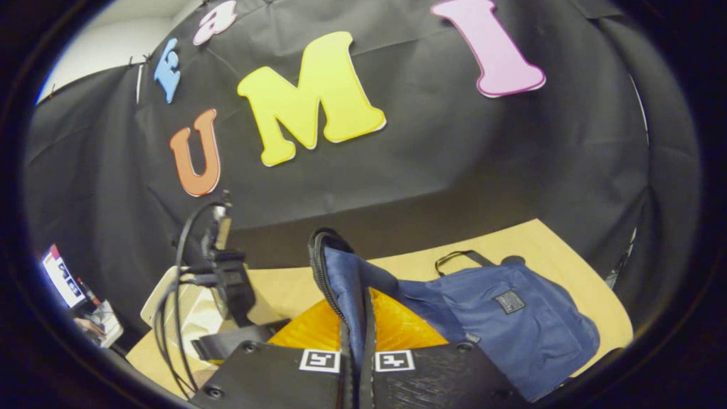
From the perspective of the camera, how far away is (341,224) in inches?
23.49

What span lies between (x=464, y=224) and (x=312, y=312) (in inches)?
20.52

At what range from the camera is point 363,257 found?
0.631 meters

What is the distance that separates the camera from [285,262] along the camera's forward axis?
699 mm

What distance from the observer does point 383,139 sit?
50.0 cm

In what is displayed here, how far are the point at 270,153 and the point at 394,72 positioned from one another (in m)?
0.386

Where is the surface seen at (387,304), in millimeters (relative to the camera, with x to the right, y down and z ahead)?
(14, 62, 119)

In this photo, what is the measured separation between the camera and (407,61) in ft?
1.413

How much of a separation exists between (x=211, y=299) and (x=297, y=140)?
0.452 metres

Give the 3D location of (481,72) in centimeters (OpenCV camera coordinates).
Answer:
(27.0, -33.8, 40.3)

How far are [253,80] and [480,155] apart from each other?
0.621 metres

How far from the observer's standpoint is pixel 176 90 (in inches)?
21.24

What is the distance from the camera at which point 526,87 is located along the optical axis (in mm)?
390

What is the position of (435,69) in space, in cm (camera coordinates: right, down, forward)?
(16.3, -33.9, 42.2)

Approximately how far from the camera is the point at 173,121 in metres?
0.576

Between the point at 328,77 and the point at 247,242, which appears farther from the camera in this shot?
the point at 247,242

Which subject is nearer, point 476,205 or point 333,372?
point 333,372

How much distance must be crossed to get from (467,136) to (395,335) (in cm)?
49.0

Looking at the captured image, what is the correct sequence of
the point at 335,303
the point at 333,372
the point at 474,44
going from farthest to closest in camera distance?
the point at 474,44 > the point at 335,303 > the point at 333,372

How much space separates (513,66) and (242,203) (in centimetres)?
86.0

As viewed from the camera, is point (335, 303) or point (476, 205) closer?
point (335, 303)

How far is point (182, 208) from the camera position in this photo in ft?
2.312

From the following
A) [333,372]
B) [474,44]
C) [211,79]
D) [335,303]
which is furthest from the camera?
[211,79]
